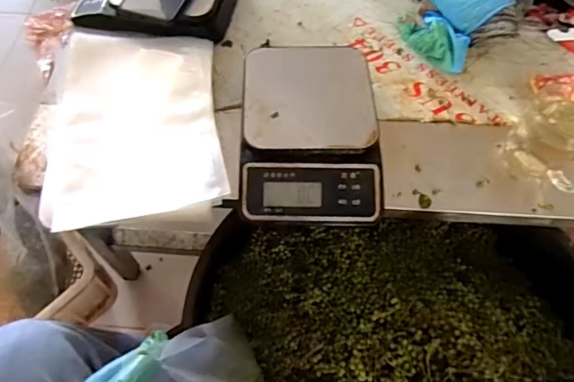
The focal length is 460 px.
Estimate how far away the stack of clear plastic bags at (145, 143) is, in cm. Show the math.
Opposite edges: (79, 30), (79, 229)
Real span ≈ 23.5 cm
Span in the image = 229 - 30 = 199 px
Depth = focal length · real span / span in the image = 460 · 23.5 / 199 = 54.3 cm
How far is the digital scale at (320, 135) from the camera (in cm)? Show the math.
Opposite edges: (311, 46), (311, 224)
Real span ≈ 20.1 cm
Span in the image = 224 - 46 = 178 px
Depth = focal length · real span / span in the image = 460 · 20.1 / 178 = 51.9 cm
